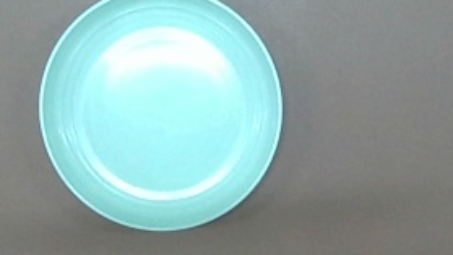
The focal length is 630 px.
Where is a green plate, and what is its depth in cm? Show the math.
Location: (161, 96)
Endpoints: (39, 108), (281, 108)
Apparent span = 281 - 39 = 242 px
Actual span ≈ 19.7 cm
Distance from the camera = focal length * actual span / apparent span = 630 * 19.7 / 242 = 51.3 cm
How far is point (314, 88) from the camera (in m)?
0.530
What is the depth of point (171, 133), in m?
0.533
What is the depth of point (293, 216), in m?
0.551
